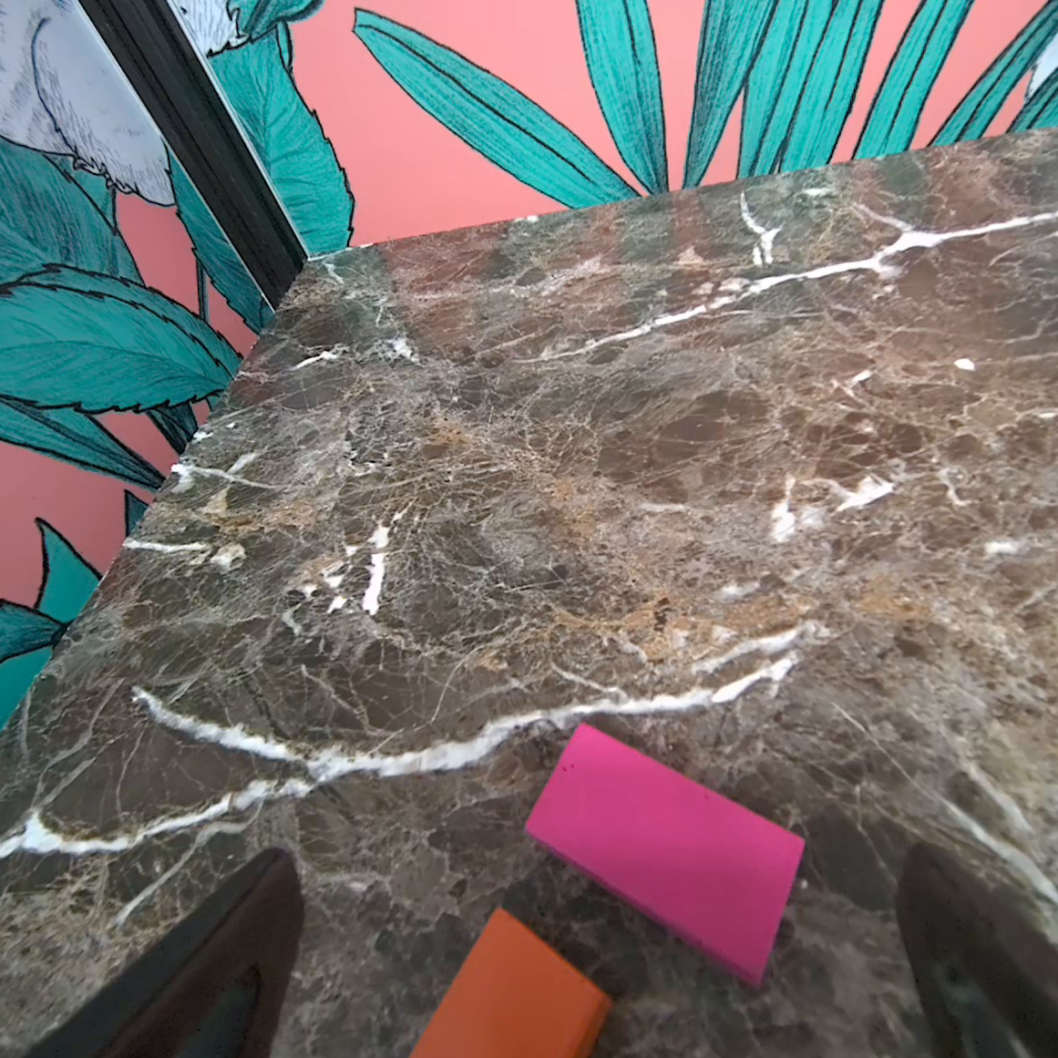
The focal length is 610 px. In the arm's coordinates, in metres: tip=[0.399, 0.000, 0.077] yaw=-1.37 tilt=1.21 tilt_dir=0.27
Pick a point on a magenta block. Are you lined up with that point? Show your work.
Magenta block: pixel (702, 863)
Going straight down, the gripper lands at: (644, 956)
Offset right in the picture ≈ 0.016 m
Offset up in the picture ≈ 0.014 m
Picture right, in the arm's axes = (cos(yaw), sin(yaw)) = (cos(-1.37), sin(-1.37)) = (0.199, -0.980)
Picture up, in the arm's axes = (-sin(yaw), cos(yaw)) = (0.980, 0.199)
Move = offset right · picture right + offset up · picture up = 0.016 · (0.199, -0.980) + 0.014 · (0.980, 0.199) = (0.017, -0.013) m
Target = tip + move = (0.399, 0.000) + (0.017, -0.013) = (0.416, -0.013) m
Length of the move = √(0.017² + (-0.013)²) = 0.021 m
Lined up (within 0.02 m)? 0.021 ≥ 0.02, so no
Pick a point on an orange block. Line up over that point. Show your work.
Orange block: pixel (508, 1038)
Going straight down, the gripper lands at: (644, 956)
Offset right in the picture ≈ -0.027 m
Offset up in the picture ≈ -0.014 m
Picture right, in the arm's axes = (cos(yaw), sin(yaw)) = (cos(-1.37), sin(-1.37)) = (0.199, -0.980)
Picture up, in the arm's axes = (-sin(yaw), cos(yaw)) = (0.980, 0.199)
Move = offset right · picture right + offset up · picture up = -0.027 · (0.199, -0.980) + (-0.014) · (0.980, 0.199) = (-0.019, 0.024) m
Target = tip + move = (0.399, 0.000) + (-0.019, 0.024) = (0.380, 0.024) m
Length of the move = √((-0.019)² + 0.024²) = 0.031 m
Lined up to begin with (within 0.02 m)? 0.031 ≥ 0.02, so no
